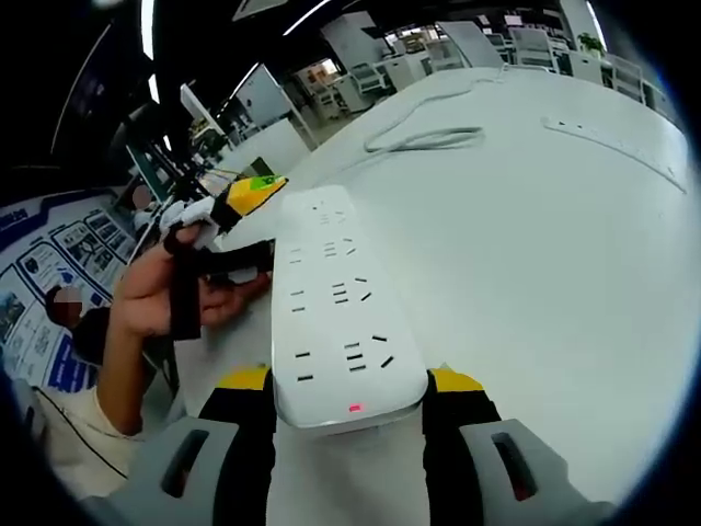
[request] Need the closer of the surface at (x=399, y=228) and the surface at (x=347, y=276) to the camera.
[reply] Checking the surface at (x=399, y=228) against the surface at (x=347, y=276), the one with less depth is the surface at (x=347, y=276).
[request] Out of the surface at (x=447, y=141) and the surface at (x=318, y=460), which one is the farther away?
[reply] Comparing the surface at (x=318, y=460) and the surface at (x=447, y=141), the more distant object is the surface at (x=447, y=141).
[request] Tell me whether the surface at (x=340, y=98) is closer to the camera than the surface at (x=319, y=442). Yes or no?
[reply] no
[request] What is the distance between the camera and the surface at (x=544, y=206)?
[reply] Along the camera's viewing axis, the surface at (x=544, y=206) is 14.0 centimeters out.
